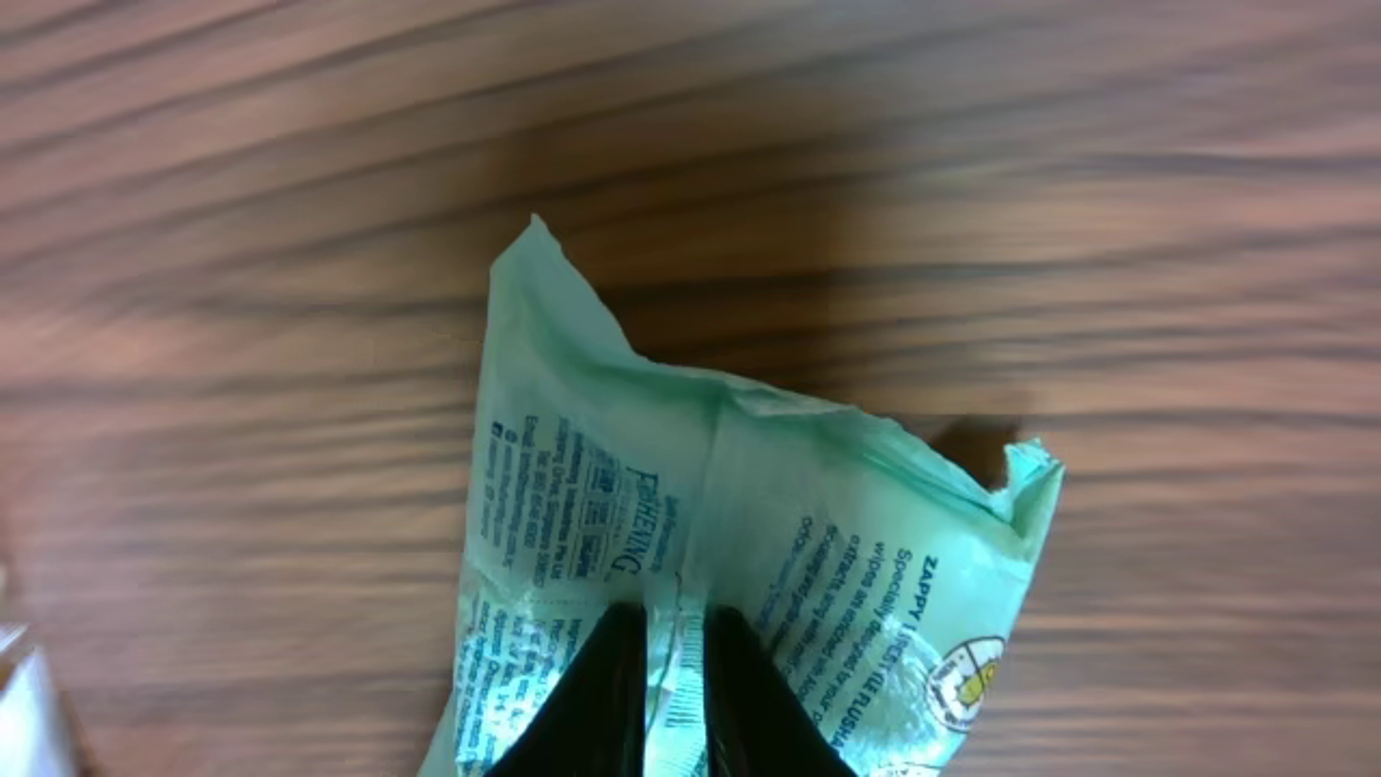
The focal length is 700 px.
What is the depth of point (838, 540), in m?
0.090
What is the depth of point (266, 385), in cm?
10.5
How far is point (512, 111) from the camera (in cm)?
9.1
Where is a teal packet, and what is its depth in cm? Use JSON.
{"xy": [682, 486], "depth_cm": 9.2}
